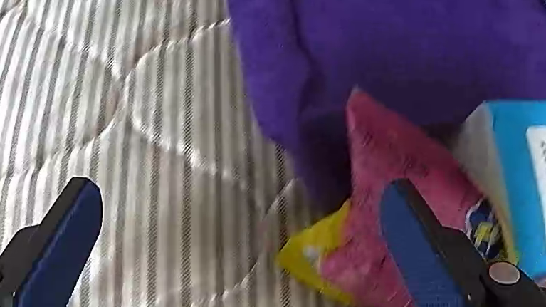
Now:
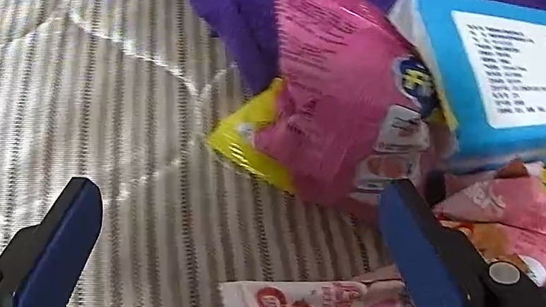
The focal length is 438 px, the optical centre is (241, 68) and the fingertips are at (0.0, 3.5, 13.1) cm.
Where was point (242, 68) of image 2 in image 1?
[310, 181]
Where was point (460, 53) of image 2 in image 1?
[531, 181]
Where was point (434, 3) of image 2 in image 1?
[510, 120]
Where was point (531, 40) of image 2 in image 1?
out of view
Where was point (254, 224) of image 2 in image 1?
out of view
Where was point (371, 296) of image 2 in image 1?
out of view
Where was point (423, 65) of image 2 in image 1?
[492, 212]
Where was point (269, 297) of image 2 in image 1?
out of view
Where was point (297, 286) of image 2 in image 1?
out of view
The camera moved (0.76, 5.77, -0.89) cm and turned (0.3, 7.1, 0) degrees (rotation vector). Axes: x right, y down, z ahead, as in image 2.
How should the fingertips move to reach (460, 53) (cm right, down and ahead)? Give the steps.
Match in image 1: (531, 181)
Lens distortion: too large to triangulate
Estimated depth ≈ 18.5 cm
Right of the camera ≈ 10.2 cm
Down from the camera ≈ -0.7 cm
From the fingertips = (right, down, depth) - fingertips = (10.2, -0.7, 18.5) - (0.0, 3.5, 13.1) = (10.2, -4.2, 5.4) cm
Is that point where the fingertips would close? no
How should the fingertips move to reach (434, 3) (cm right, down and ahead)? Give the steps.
Match in image 1: (510, 120)
Lens distortion: too large to triangulate
Estimated depth ≈ 20.0 cm
Right of the camera ≈ 9.6 cm
Down from the camera ≈ -3.2 cm
From the fingertips = (right, down, depth) - fingertips = (9.6, -3.2, 20.0) - (0.0, 3.5, 13.1) = (9.6, -6.7, 6.9) cm
Is that point where the fingertips would close? no
